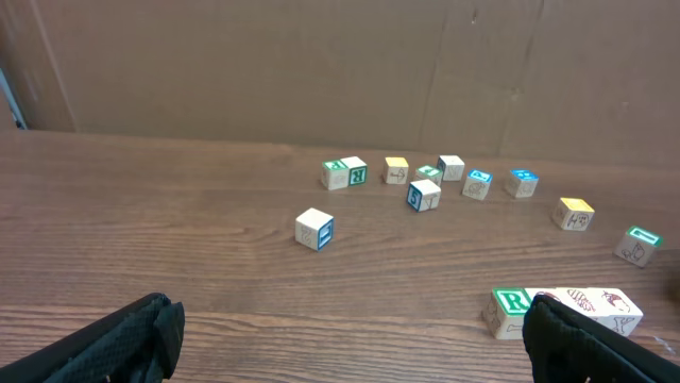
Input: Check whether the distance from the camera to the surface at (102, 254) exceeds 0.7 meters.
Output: No
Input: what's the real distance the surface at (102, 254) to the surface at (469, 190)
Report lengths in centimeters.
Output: 45.5
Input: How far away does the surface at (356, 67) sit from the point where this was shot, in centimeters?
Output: 56.2
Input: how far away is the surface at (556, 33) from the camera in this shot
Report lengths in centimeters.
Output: 52.9
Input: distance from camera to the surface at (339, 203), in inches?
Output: 18.1
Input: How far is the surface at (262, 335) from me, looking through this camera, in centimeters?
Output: 27.8
